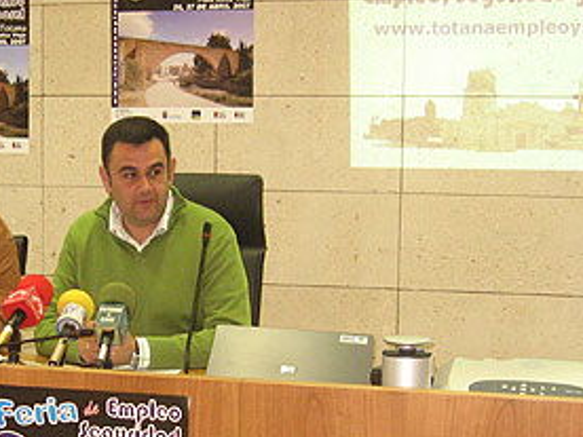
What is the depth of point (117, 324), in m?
1.83
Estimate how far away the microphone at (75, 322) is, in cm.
181.5
